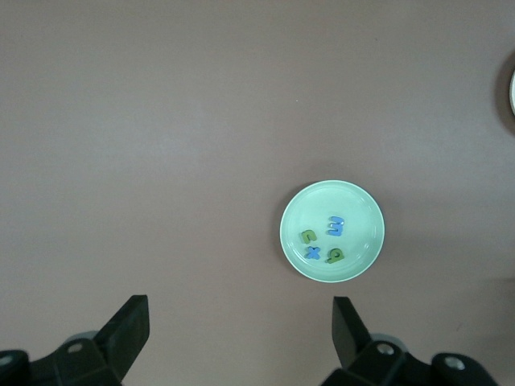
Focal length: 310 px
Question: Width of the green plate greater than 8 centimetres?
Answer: Yes

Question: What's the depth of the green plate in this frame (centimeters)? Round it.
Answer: Its depth is about 62 centimetres.

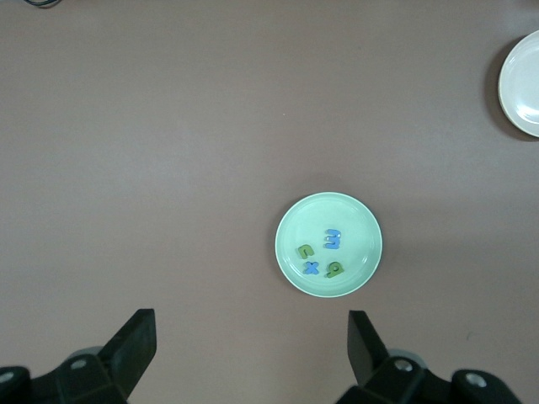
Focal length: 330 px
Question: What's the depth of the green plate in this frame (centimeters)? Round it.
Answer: Its depth is about 63 centimetres.

